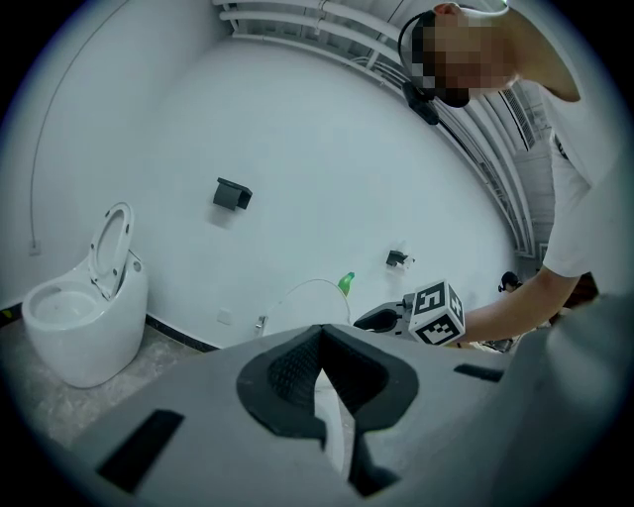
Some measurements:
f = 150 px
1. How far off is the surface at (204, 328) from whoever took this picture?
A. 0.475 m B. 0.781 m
B
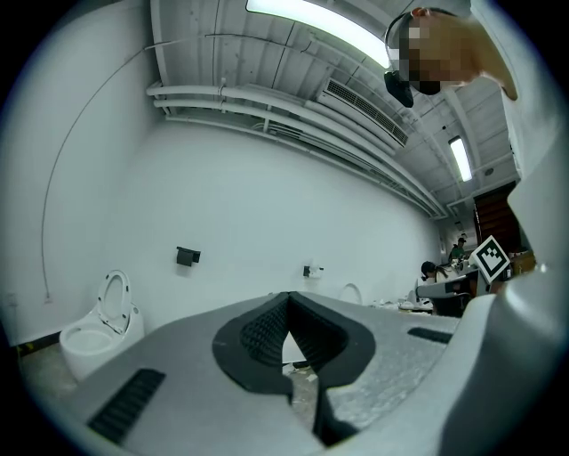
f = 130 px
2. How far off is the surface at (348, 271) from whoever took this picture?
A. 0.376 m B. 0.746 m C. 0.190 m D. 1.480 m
D
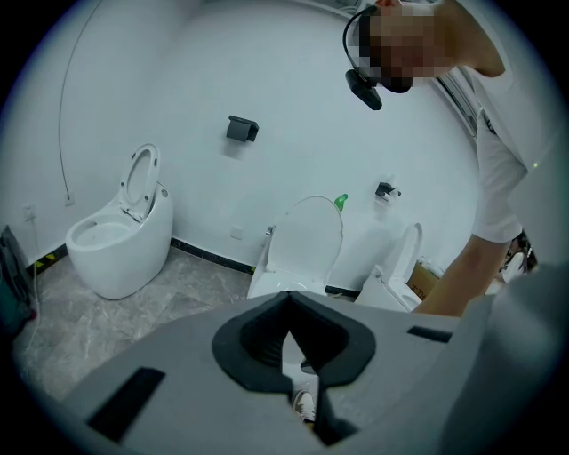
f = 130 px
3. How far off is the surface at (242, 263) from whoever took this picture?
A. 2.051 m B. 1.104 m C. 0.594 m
B
